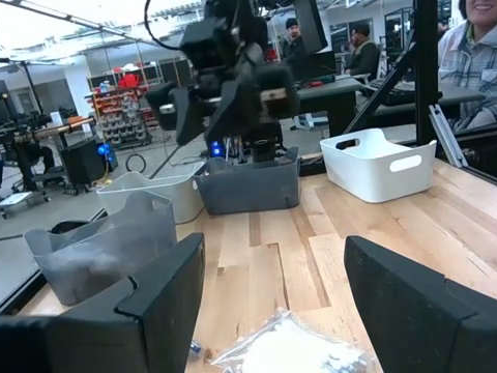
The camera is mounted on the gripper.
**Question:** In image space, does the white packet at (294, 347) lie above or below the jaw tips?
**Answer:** Below

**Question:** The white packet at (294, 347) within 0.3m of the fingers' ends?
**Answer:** Yep

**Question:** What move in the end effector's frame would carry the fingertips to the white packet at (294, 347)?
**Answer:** 0.028m to the right, then 0.152m down, then 0.109m forward

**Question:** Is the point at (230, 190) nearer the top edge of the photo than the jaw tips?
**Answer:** Yep

